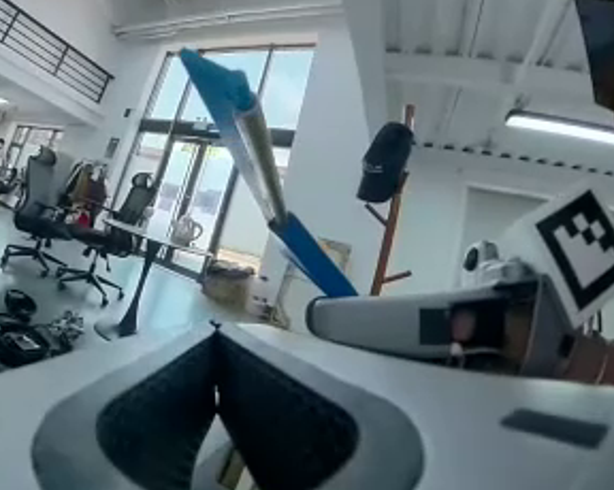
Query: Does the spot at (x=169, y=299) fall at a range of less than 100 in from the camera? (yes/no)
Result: No.
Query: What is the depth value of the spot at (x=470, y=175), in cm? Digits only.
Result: 409.5
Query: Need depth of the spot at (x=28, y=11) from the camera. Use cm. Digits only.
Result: 336.1
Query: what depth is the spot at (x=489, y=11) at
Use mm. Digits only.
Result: 1752
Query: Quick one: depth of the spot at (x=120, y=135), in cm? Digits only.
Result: 526.6
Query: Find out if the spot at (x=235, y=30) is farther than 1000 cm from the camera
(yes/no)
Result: No.
